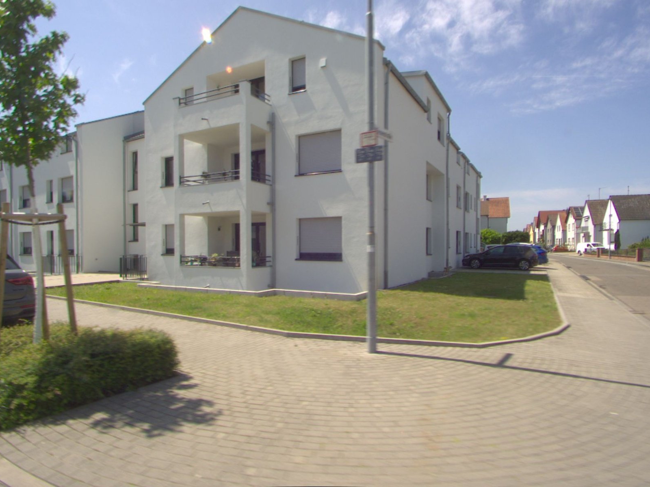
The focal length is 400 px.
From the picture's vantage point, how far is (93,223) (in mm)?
21277

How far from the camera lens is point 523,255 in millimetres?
23338

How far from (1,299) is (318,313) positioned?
6782 mm

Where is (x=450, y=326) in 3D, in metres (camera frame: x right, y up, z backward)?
(2.58, -1.64, -8.28)

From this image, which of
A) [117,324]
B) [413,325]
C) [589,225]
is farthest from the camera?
[589,225]

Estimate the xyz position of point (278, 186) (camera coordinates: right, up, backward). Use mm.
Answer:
(-1698, 1996, -14618)

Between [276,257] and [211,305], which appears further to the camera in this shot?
[276,257]

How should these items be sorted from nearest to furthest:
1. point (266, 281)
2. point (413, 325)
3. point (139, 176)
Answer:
point (413, 325) < point (266, 281) < point (139, 176)

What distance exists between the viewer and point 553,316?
870cm

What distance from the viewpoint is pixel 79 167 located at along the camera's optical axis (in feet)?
69.3

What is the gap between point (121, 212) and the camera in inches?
891

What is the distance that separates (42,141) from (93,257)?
1904 cm

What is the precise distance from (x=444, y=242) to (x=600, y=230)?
190 feet

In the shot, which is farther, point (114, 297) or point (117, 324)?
point (114, 297)

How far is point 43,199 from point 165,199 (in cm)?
1171

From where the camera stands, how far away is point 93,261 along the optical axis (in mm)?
21289

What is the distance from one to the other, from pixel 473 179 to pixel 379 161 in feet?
93.9

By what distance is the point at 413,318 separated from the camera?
937cm

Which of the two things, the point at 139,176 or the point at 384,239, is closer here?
the point at 384,239

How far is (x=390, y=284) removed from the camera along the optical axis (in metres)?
13.9

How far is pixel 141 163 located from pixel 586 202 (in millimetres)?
73557

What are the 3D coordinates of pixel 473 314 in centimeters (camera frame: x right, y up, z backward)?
(329, -153, -895)

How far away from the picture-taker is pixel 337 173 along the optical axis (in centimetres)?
1342
